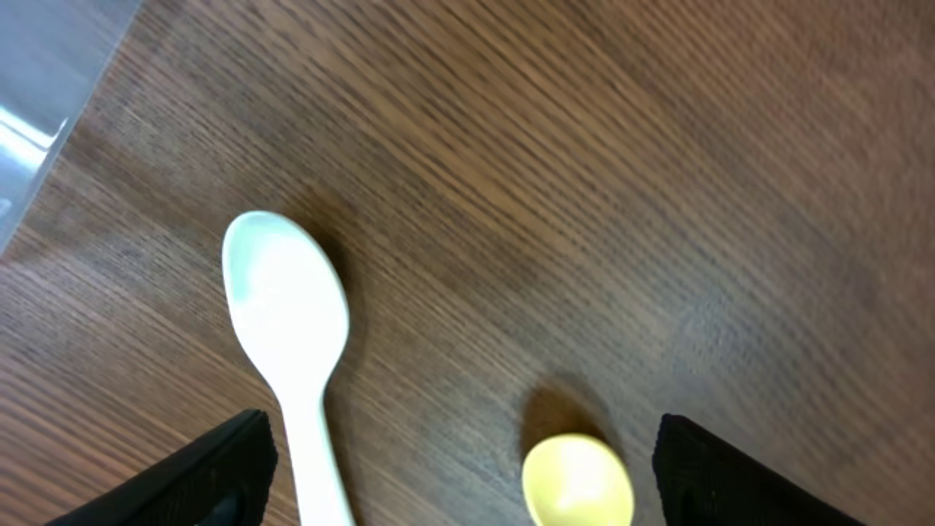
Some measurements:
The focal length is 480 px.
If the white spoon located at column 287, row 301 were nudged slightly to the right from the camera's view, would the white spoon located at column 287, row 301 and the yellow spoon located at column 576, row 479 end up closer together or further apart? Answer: closer together
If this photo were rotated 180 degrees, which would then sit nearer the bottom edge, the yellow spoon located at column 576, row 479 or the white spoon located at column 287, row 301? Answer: the white spoon
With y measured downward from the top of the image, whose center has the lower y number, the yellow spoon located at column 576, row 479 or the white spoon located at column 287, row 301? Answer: the white spoon
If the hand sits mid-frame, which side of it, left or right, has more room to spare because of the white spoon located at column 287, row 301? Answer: right
